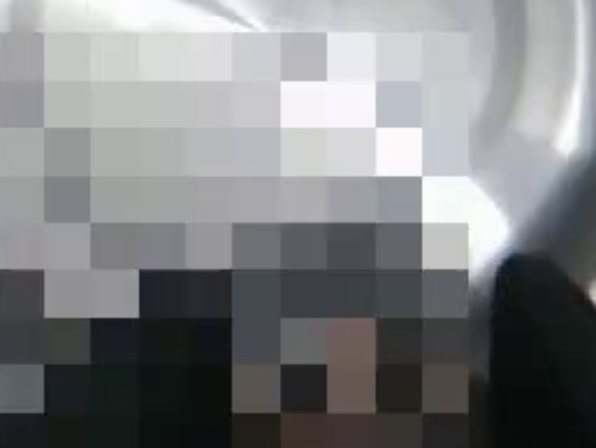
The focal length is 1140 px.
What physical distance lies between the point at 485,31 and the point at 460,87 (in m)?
0.014

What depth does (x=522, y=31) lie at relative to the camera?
0.251 m

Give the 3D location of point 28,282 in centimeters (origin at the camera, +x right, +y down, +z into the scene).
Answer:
(-5.9, 1.2, 25.4)

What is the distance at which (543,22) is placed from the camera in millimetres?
250

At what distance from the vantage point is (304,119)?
0.254m

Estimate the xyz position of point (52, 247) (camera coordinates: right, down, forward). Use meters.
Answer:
(-0.054, 0.005, 0.255)

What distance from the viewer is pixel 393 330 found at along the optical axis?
0.101 metres

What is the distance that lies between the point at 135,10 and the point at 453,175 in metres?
0.080

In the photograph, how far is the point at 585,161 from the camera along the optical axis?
0.810ft

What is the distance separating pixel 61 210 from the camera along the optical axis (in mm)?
255

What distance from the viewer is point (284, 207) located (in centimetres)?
25.5

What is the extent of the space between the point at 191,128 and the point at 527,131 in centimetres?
7.5

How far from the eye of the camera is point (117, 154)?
0.836ft

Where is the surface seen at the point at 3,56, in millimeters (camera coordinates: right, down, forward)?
(-66, -37, 254)

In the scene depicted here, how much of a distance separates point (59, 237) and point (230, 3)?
64 millimetres

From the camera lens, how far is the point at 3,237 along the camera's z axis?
253 mm
